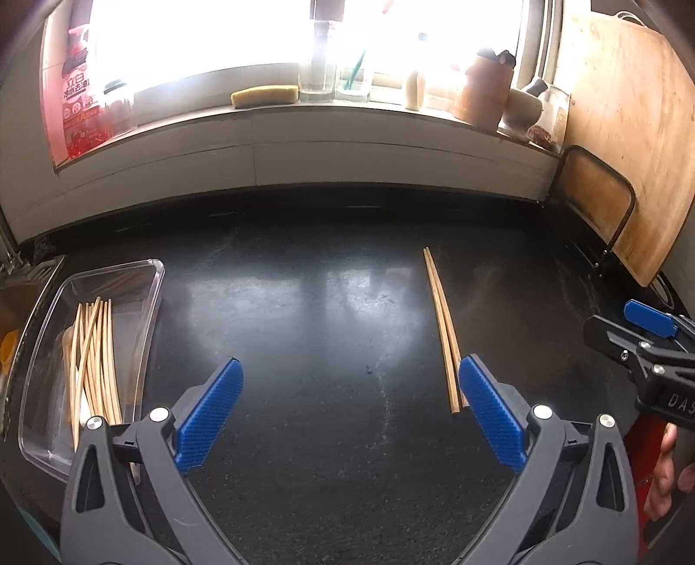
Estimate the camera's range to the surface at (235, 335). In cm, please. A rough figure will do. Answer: 26 cm
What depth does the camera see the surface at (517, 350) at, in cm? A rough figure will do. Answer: 27 cm
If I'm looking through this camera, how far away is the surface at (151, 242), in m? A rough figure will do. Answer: 0.36 m
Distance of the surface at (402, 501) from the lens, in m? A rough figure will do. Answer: 0.16 m
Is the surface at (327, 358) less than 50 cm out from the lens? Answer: Yes
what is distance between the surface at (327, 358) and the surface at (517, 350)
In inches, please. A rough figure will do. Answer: 9 in
